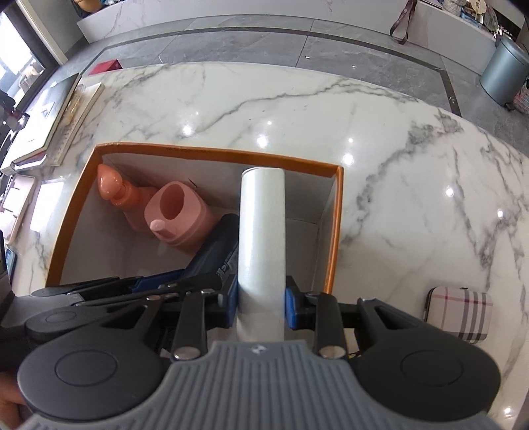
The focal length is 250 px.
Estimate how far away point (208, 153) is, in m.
0.180
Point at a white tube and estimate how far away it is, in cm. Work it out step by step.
Pixel: (262, 238)
Endpoints: (238, 254), (285, 255)
Span in the image = sqrt((285 - 238)**2 + (255 - 254)**2) = 47 px
True span ~ 2.4 cm
Distance = focal length * true span / span in the image = 250 * 2.4 / 47 = 12.8 cm
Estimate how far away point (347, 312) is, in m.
0.083
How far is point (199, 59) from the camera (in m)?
1.021
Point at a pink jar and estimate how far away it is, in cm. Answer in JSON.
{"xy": [178, 215], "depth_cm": 20.3}
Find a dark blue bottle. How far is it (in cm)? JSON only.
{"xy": [215, 244], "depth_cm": 20.3}
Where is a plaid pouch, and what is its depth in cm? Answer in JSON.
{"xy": [459, 313], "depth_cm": 19.2}
